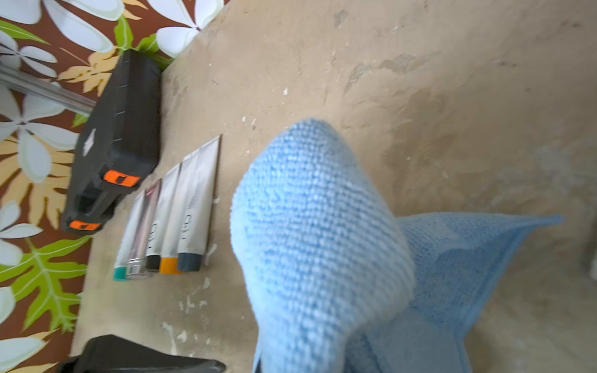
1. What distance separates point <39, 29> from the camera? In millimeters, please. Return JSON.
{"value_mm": 506}
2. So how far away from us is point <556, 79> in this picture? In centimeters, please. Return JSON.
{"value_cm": 14.5}
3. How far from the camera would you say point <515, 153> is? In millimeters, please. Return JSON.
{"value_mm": 149}
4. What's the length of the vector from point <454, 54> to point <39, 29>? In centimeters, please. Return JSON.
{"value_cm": 77.2}
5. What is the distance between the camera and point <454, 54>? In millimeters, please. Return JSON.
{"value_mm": 179}
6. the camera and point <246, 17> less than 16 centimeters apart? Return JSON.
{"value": false}
